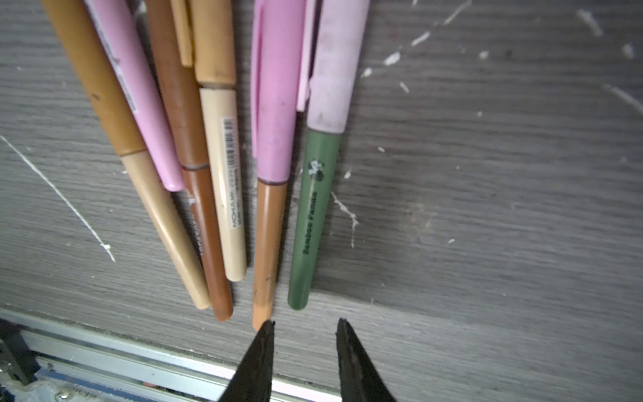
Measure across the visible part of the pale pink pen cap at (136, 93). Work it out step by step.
True size ≈ 1.1 cm
Edge pixels: (126, 98), (155, 85)
Size in pixels = √((155 - 126)² + (98 - 85)²) = 32 px
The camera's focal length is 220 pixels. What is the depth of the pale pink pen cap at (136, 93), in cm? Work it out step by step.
Distance = focal length · true size / size in pixels = 220 · 1.1 / 32 = 7.6 cm
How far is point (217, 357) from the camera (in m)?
0.15
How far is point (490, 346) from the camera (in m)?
0.11
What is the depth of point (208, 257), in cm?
10.4
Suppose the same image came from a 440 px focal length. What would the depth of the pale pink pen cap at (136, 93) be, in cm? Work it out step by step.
Distance = focal length · true size / size in pixels = 440 · 1.1 / 32 = 15.1 cm
